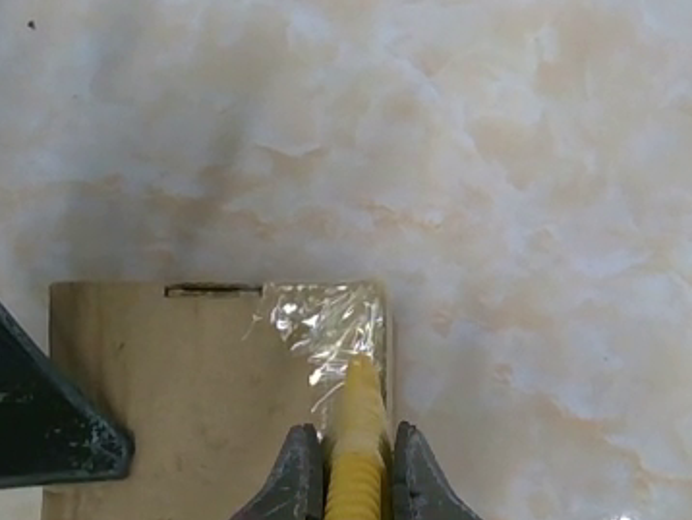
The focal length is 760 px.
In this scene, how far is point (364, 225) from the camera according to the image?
0.29 meters

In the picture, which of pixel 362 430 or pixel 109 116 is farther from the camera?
pixel 109 116

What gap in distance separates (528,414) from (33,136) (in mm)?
220

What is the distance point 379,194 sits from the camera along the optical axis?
0.29m

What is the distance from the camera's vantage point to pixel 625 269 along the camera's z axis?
280 mm

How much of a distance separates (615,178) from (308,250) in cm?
12.0

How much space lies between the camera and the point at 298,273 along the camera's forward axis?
28.9 cm

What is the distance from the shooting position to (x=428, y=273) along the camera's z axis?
0.28 meters

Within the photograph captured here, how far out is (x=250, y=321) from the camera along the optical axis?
0.731ft

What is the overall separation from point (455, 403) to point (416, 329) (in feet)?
0.10

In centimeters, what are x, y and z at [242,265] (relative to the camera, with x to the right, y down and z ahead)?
(-3.9, 0.3, 29.2)

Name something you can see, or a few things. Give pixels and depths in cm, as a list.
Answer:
- yellow utility knife [352, 511]: 10.6 cm

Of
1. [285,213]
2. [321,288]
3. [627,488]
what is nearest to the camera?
[321,288]

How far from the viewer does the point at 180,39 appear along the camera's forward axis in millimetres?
314

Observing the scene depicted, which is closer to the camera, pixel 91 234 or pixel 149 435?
pixel 149 435

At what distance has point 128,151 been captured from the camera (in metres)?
0.30

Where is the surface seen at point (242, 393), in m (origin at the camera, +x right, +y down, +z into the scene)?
(-0.030, 0.039, 0.220)

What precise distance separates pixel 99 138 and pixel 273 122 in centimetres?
6.9
